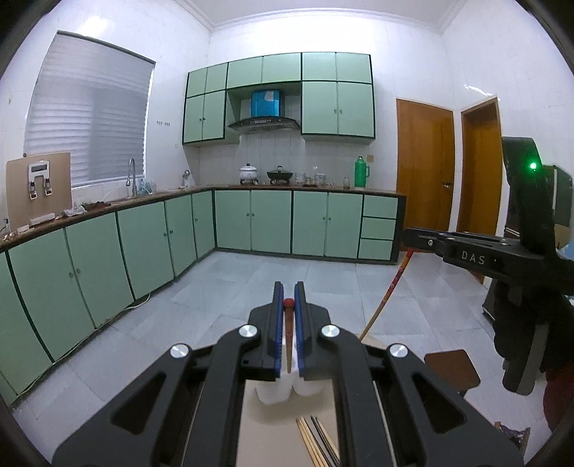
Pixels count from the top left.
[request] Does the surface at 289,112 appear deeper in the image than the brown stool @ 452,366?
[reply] yes
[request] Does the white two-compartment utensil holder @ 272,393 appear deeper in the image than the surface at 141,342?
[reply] no
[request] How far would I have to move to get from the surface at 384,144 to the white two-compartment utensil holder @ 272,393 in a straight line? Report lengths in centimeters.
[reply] approximately 278.3 centimeters
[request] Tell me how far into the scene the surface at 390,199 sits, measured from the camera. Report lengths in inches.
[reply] approximately 80.6 inches
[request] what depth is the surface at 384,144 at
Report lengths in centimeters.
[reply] approximately 239.2 centimeters
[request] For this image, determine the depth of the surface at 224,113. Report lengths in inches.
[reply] approximately 88.7 inches
